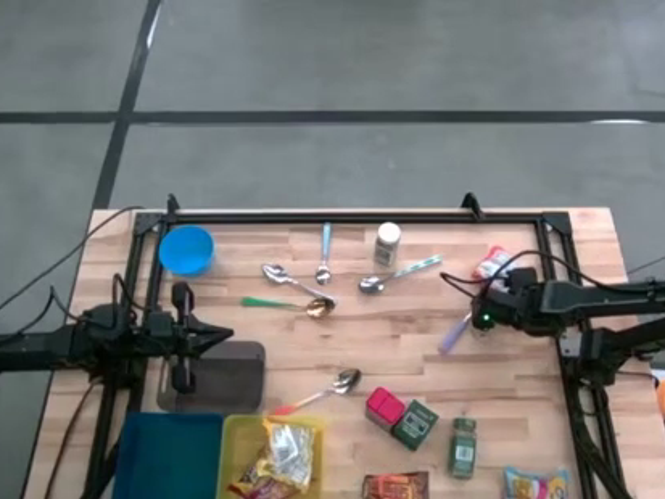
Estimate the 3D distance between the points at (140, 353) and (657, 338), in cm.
82.9
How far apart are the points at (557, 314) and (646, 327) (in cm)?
15.6
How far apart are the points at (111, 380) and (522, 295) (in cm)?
74.7
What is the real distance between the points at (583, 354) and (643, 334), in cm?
11.1
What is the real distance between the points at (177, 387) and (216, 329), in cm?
11.6
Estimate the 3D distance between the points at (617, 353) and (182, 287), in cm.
75.0
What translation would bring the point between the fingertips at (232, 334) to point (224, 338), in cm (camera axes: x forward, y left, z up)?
-0.5, 1.3, -0.8
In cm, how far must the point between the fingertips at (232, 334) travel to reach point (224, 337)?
1.6
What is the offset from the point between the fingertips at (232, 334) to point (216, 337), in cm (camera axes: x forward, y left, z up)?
-1.3, 2.5, -0.4
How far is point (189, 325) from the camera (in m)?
0.864
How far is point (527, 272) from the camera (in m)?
0.957
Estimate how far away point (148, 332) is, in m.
0.860
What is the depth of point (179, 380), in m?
0.830
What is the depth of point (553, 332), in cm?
86.5
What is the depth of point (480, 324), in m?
0.995
